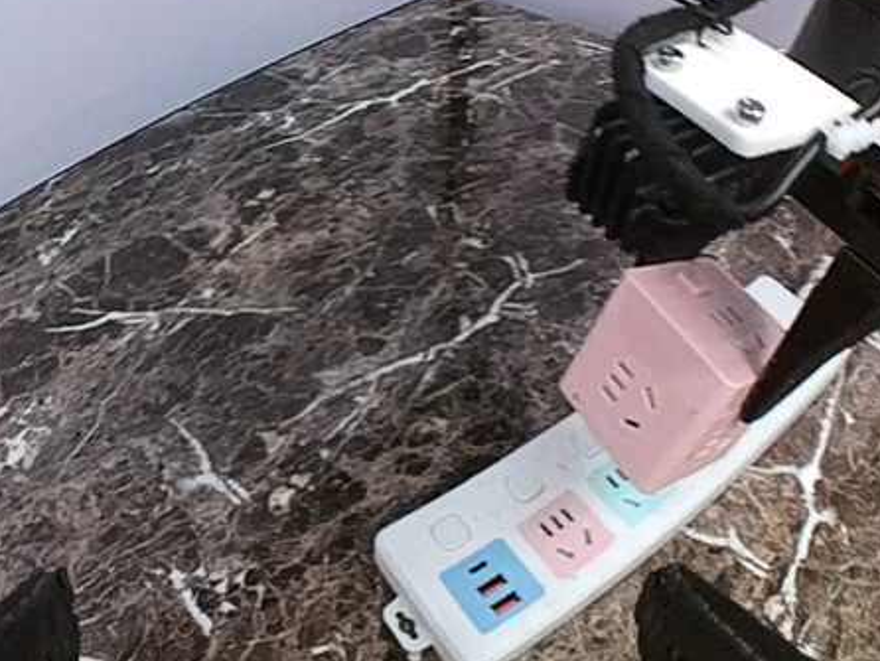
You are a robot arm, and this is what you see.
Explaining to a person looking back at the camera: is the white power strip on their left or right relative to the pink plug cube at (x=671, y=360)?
right
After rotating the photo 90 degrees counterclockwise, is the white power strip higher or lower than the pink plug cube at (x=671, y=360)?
lower
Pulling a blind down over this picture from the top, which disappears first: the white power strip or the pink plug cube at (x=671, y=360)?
the pink plug cube
